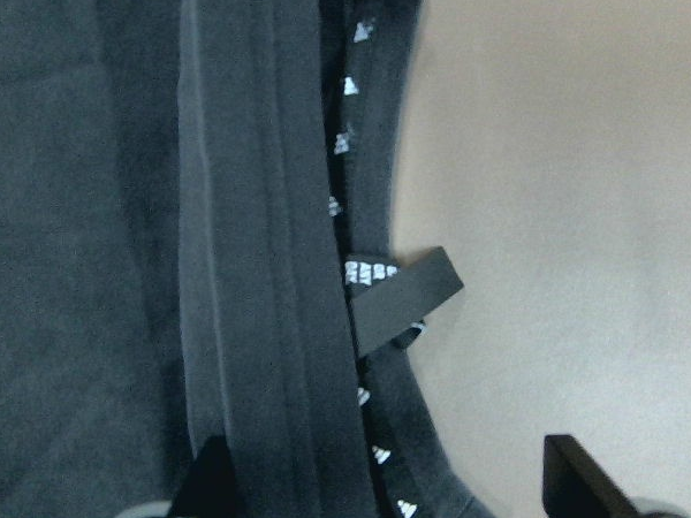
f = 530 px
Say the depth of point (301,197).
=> 0.158 m
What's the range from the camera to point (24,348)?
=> 0.169 m
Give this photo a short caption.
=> Dark garment on a pale surface
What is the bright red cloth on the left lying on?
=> The cloth is dark grey or black rather than red, and it lies on a plain beige surface.
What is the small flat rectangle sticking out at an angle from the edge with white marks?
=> A fabric tag
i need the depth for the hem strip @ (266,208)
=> 0.151 m
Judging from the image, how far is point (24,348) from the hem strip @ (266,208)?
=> 0.091 m
